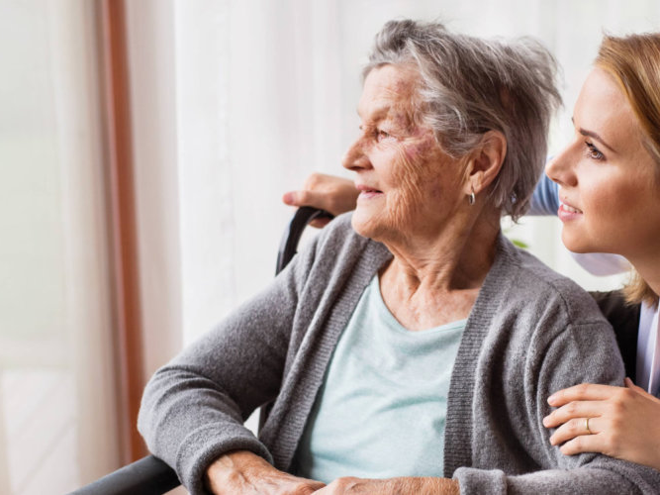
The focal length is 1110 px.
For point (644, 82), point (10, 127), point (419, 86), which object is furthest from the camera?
point (10, 127)

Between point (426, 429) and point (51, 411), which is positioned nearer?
point (426, 429)

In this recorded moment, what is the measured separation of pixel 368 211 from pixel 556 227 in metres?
0.94

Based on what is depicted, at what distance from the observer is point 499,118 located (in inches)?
54.2

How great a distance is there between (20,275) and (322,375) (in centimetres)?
90

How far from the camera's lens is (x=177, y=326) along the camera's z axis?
107 inches

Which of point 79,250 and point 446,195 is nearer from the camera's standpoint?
point 446,195

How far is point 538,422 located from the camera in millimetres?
1330

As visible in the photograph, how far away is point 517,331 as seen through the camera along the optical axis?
4.42 feet

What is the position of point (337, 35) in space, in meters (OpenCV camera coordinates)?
(0.02, -0.45, 2.38)

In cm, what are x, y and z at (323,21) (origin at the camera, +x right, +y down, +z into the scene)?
(-1, -48, 238)

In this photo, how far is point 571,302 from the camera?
134 centimetres

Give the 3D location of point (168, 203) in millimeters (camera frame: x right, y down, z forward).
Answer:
(-365, -101, 2621)

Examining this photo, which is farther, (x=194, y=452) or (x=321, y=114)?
(x=321, y=114)

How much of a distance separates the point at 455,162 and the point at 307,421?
0.42 metres

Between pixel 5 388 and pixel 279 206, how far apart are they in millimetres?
693

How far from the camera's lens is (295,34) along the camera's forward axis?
239 centimetres

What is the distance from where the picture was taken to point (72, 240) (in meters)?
2.42

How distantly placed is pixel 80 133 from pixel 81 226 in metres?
0.20

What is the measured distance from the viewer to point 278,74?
240cm

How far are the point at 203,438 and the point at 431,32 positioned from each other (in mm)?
589

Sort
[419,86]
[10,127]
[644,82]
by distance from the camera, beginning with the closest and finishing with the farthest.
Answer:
[644,82]
[419,86]
[10,127]

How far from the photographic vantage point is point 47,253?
7.60ft
